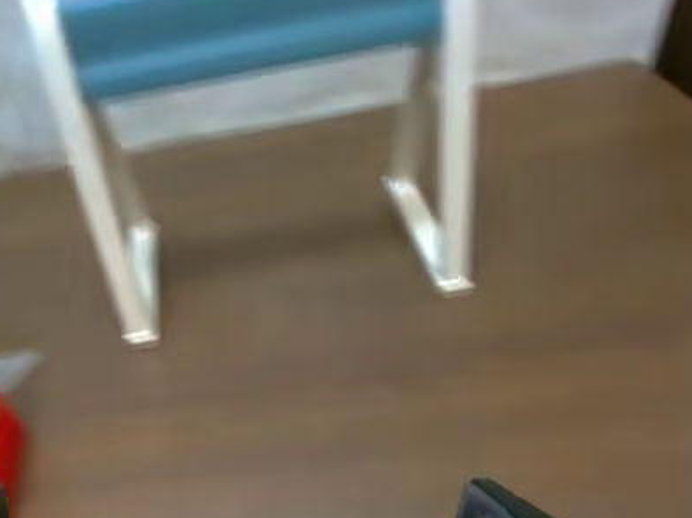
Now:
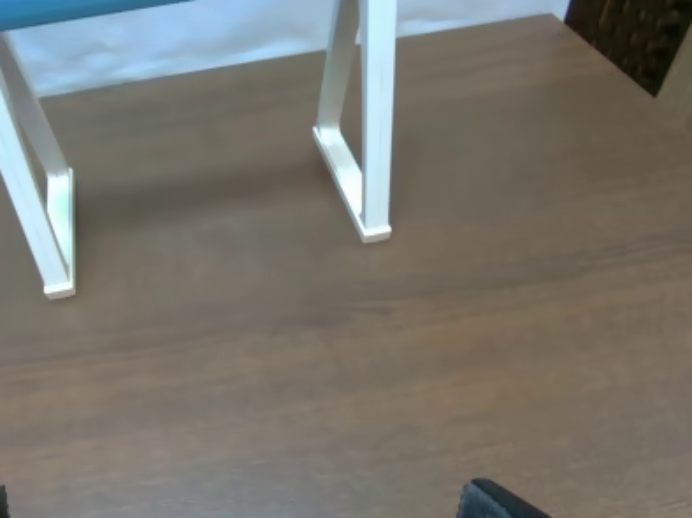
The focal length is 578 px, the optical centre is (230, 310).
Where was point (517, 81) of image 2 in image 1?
[601, 130]
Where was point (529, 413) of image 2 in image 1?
[623, 480]
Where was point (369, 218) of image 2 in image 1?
[447, 273]
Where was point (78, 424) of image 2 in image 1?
[156, 470]
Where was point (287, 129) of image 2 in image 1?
[361, 180]
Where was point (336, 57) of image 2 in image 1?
[410, 111]
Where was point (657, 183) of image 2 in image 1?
out of view
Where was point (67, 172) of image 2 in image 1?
[151, 225]
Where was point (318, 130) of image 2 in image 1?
[390, 181]
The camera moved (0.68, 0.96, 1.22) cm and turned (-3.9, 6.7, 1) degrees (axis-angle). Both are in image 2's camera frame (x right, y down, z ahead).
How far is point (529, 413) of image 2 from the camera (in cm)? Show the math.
Same point in image 1: (623, 480)
Lens distortion: small
Without the rotation = (623, 480) rotated by (3.9, -6.7, -1) degrees = (528, 422)
Disparity in y = 422 - 413 = 9 px, too small to triangulate
Depth ≈ 40.1 cm
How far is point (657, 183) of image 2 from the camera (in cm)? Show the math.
Same point in image 1: out of view, so can't triangulate
Depth ≈ 52.7 cm
